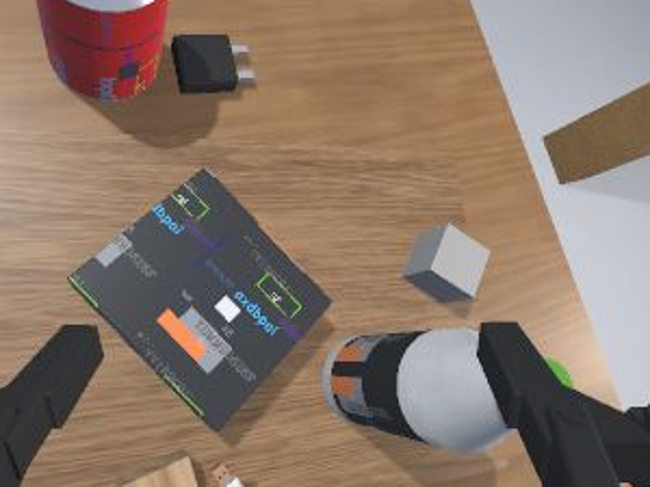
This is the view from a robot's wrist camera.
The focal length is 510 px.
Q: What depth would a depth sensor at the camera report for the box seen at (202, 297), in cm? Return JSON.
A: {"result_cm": 30.1}
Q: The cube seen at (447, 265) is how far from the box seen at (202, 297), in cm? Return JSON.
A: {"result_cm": 17.7}
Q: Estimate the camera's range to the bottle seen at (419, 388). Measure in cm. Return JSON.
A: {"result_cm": 25.1}
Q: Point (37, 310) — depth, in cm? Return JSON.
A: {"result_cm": 30.4}
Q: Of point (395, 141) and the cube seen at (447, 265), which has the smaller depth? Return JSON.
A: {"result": "cube seen at (447, 265)"}
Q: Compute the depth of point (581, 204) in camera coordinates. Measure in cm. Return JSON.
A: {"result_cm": 181.1}
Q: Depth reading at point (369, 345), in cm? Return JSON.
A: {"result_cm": 32.2}
